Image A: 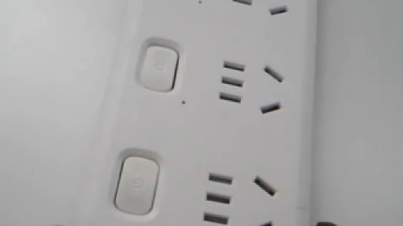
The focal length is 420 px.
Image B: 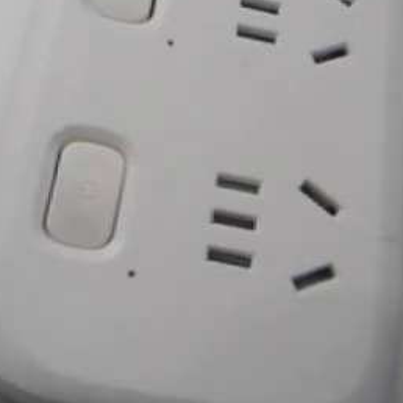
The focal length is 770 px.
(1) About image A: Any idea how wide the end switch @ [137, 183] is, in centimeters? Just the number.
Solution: 1.1
